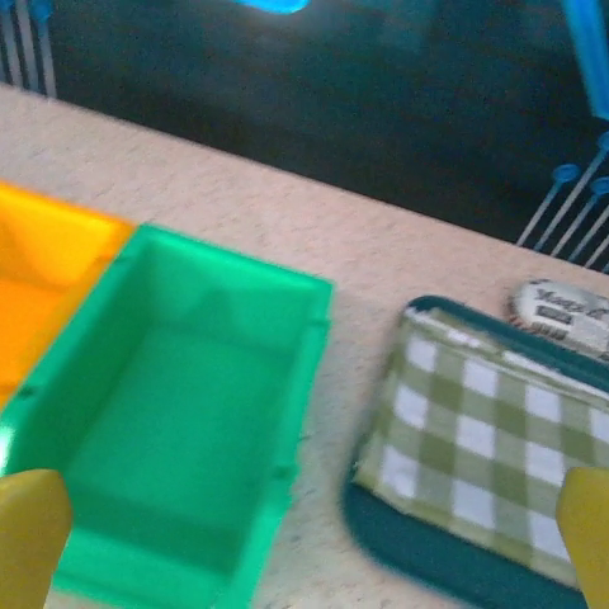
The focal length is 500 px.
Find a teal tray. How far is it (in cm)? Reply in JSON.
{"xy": [165, 402], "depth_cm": 30.0}
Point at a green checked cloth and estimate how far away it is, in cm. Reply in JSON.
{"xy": [481, 430], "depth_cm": 33.0}
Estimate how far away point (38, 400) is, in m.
0.207
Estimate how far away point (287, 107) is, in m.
0.461
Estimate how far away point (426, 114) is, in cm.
43.8
